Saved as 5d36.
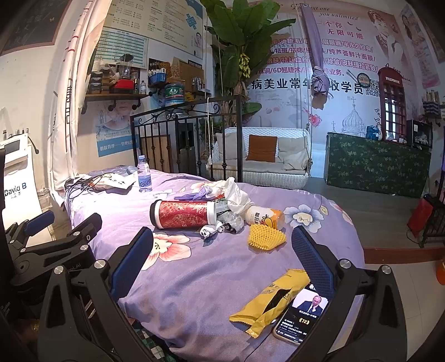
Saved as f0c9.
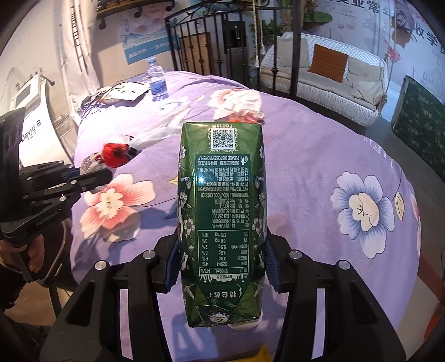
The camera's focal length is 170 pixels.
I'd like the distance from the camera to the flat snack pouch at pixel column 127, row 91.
58.8 cm
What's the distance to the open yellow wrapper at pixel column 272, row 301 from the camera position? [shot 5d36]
18.1 cm
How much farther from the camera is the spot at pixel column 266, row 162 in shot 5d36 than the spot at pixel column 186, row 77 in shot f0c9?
123.1 cm
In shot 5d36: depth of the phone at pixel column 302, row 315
17.0 cm
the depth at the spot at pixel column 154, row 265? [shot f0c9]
7.0 cm
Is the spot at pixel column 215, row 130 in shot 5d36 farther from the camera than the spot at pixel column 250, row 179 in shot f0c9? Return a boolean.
True
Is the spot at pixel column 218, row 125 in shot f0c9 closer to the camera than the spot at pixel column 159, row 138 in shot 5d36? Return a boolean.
True
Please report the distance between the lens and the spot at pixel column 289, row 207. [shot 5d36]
53.4 cm
